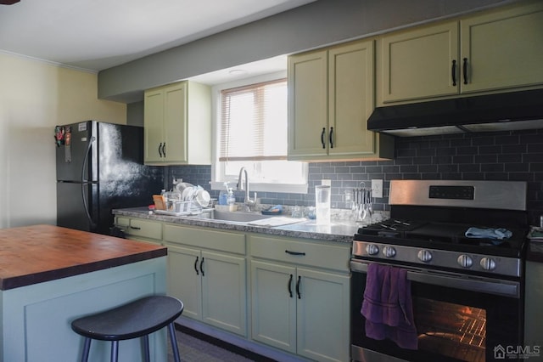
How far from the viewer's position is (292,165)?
121 inches

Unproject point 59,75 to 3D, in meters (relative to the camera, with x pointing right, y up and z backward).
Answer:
(-2.17, 1.08, -3.79)

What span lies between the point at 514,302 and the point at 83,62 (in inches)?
157

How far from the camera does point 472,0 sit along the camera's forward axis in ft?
6.18

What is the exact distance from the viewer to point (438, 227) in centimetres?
204

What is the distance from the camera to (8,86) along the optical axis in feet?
11.3

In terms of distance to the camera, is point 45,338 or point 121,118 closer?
point 45,338

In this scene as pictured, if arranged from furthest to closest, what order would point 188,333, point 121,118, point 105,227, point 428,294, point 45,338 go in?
1. point 121,118
2. point 105,227
3. point 188,333
4. point 428,294
5. point 45,338

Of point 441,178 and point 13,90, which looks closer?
point 441,178

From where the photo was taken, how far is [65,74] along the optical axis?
3.84 metres

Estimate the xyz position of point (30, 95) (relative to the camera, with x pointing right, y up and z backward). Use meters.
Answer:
(-2.33, 0.82, -3.58)

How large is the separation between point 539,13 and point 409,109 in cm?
71

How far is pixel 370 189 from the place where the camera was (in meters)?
2.56

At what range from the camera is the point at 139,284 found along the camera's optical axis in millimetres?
1700

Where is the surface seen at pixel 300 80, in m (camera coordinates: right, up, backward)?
(0.20, 0.69, -2.56)

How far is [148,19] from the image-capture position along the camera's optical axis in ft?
8.80

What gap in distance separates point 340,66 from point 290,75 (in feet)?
1.26

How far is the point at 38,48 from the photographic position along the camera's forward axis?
3303mm

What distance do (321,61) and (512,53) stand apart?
3.50 ft

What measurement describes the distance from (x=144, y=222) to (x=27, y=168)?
4.72 ft

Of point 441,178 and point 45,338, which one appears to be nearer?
point 45,338

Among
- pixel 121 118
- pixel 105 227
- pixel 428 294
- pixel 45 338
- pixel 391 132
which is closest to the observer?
pixel 45 338

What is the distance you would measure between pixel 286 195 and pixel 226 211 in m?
0.57
